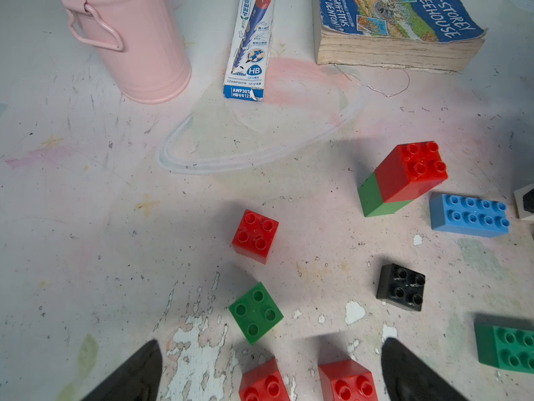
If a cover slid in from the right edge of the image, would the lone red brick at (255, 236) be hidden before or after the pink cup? before
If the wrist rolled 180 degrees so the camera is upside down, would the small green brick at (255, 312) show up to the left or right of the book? right
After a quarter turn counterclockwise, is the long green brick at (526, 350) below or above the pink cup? above
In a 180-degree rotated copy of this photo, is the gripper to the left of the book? no
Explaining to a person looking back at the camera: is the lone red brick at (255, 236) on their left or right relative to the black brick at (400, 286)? right
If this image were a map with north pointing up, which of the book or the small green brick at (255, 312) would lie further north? the book
